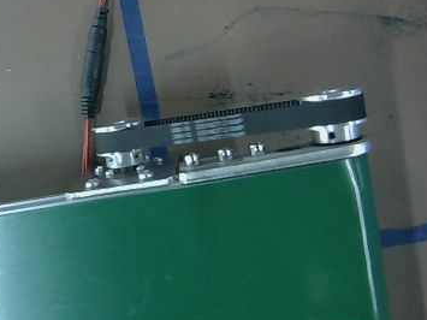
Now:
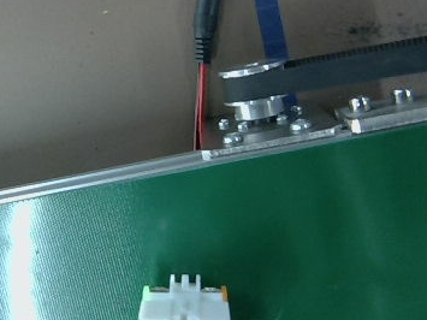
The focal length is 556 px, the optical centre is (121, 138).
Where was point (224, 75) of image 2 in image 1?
[95, 130]
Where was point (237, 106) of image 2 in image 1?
[106, 156]
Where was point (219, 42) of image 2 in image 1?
[103, 101]
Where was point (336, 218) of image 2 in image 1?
[169, 252]
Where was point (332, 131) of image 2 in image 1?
[166, 181]
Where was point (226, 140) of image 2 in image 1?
[87, 184]
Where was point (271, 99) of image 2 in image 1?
[132, 151]
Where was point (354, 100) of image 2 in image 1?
[187, 156]
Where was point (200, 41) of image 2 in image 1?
[85, 99]
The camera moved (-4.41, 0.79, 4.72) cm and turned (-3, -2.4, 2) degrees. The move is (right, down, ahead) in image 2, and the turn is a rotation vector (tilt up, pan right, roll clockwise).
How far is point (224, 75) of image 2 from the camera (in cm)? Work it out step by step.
Same point in image 1: (95, 130)
Lens distortion: small
Without the rotation = (95, 130) rotated by (3, 2.4, -2) degrees = (118, 101)
Disparity in x = 118 - 224 = -106 px
Pixels from centre = 118 - 121 = -3 px
Depth = (focal length × move right - pixels from centre × move ahead) / disparity = (556 × (-4.41) - (-3) × 4.72) / (-106) = (-2451.96 - (-14.16)) / (-106) = -2437.8 / (-106) = 23.0 cm
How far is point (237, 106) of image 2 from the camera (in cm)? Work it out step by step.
Same point in image 1: (106, 156)
Lens distortion: small
Without the rotation = (106, 156) rotated by (3, 2.4, -2) degrees = (129, 127)
Disparity in x = 129 - 237 = -108 px
Pixels from centre = 129 - 121 = 8 px
Depth = (focal length × move right - pixels from centre × move ahead) / disparity = (556 × (-4.41) - 8 × 4.72) / (-108) = (-2451.96 - 37.76) / (-108) = -2489.72 / (-108) = 23.1 cm
